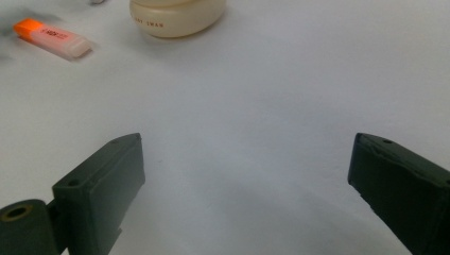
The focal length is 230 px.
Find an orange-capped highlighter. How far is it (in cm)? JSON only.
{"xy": [66, 44], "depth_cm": 22.9}
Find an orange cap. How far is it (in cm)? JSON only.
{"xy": [29, 24], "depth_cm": 26.0}
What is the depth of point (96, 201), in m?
0.06
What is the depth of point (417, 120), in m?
0.14
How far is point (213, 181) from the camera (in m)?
0.14
